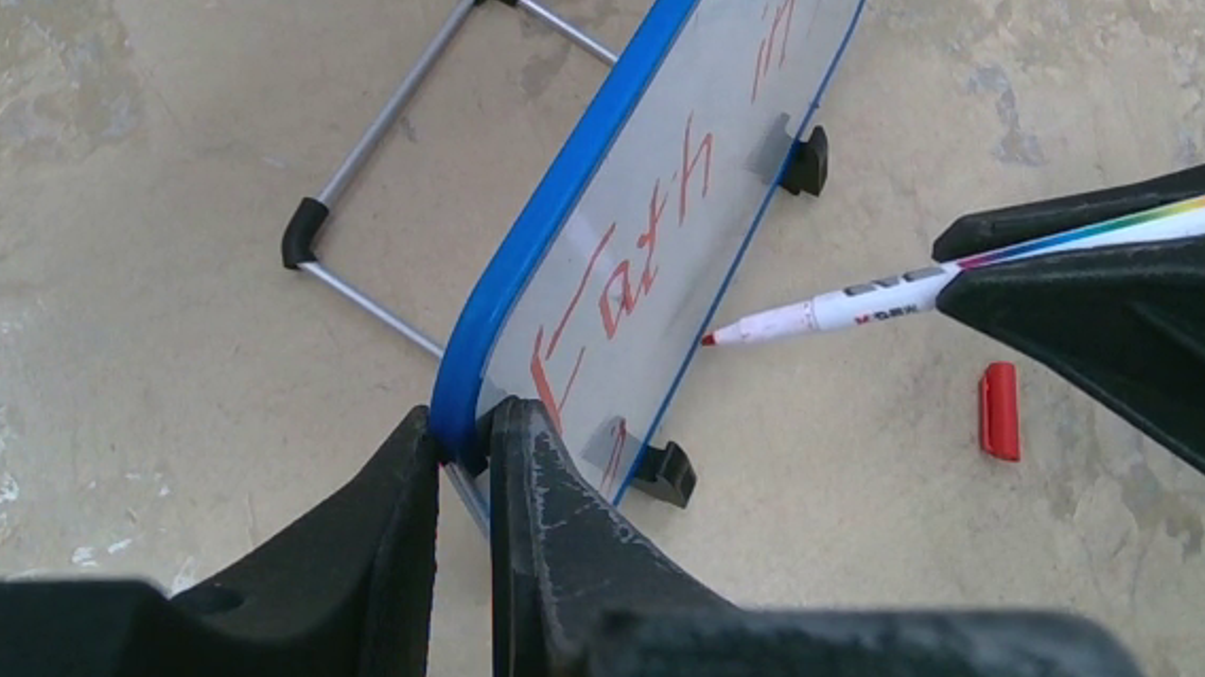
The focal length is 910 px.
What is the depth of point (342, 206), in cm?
33.9
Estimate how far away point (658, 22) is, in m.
0.145
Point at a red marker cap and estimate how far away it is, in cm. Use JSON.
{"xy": [1000, 419], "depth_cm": 38.4}
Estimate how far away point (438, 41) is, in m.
0.366
